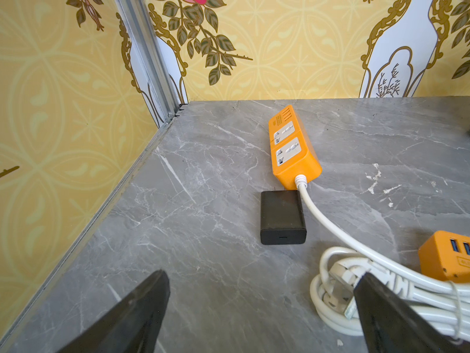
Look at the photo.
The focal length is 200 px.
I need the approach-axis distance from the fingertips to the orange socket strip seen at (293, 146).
17.4 centimetres
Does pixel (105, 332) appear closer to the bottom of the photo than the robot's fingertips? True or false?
True
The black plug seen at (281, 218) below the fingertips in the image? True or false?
False
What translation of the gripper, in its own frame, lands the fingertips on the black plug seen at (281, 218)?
Right 2.4 centimetres, then down 4.7 centimetres, then forward 10.1 centimetres
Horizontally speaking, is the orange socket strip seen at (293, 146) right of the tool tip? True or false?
True
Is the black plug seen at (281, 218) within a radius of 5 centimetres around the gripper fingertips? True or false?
False
